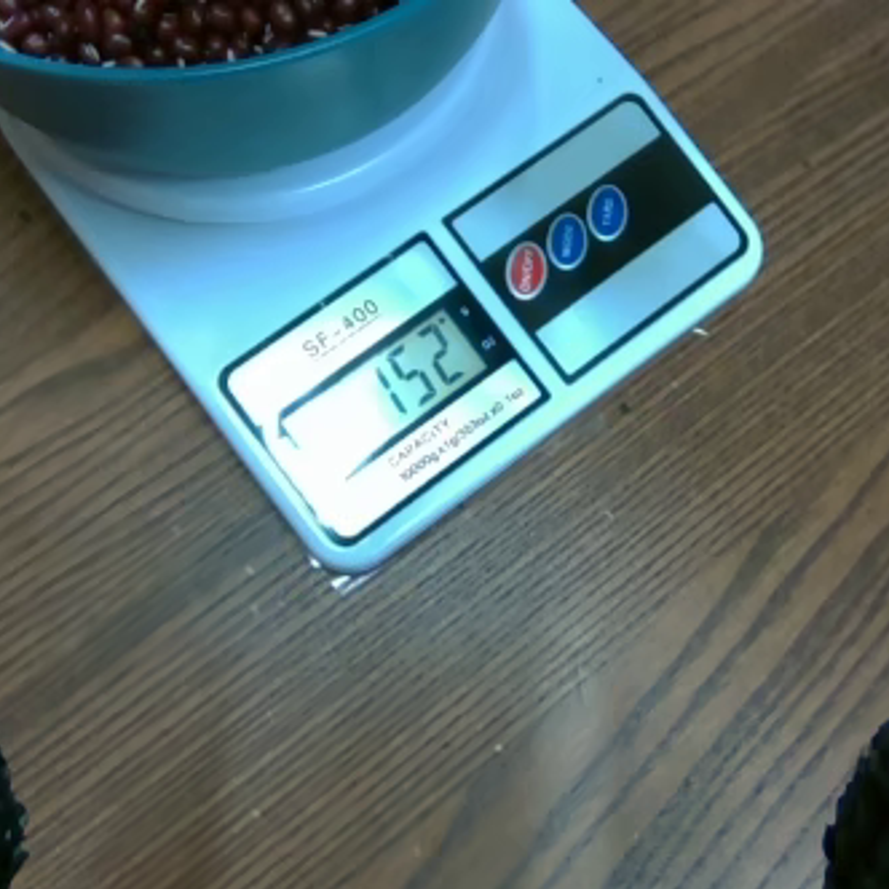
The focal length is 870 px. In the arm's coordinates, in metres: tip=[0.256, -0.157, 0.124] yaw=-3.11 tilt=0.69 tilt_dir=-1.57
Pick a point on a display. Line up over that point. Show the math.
Display: at (405, 389)
Where the gripper would land: (426, 736)
Offset right in the picture ≈ -0.007 m
Offset up in the picture ≈ 0.087 m
Picture right, in the arm's axes = (cos(yaw), sin(yaw)) = (cos(-3.11), sin(-3.11)) = (-1.000, -0.032)
Picture up, in the arm's axes = (-sin(yaw), cos(yaw)) = (0.032, -1.000)
Move = offset right * picture right + offset up * picture up = -0.007 * (-1.000, -0.032) + 0.087 * (0.032, -1.000) = (0.010, -0.087) m
New position = tip + move = (0.256, -0.157) + (0.010, -0.087) = (0.266, -0.244) m
Length of the move = sqrt(0.010^2 + (-0.087)^2) = 0.088 m
Already lined up (within 0.02 m)? 0.088 >= 0.02, so no
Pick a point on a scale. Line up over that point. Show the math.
Scale: at (657, 269)
Where the gripper would land: (426, 736)
Offset right in the picture ≈ 0.061 m
Offset up in the picture ≈ 0.124 m
Picture right, in the arm's axes = (cos(yaw), sin(yaw)) = (cos(-3.11), sin(-3.11)) = (-1.000, -0.032)
Picture up, in the arm's axes = (-sin(yaw), cos(yaw)) = (0.032, -1.000)
Move = offset right * picture right + offset up * picture up = 0.061 * (-1.000, -0.032) + 0.124 * (0.032, -1.000) = (-0.057, -0.126) m
New position = tip + move = (0.256, -0.157) + (-0.057, -0.126) = (0.199, -0.283) m
Length of the move = sqrt((-0.057)^2 + (-0.126)^2) = 0.138 m
Already lined up (within 0.02 m)? 0.138 >= 0.02, so no
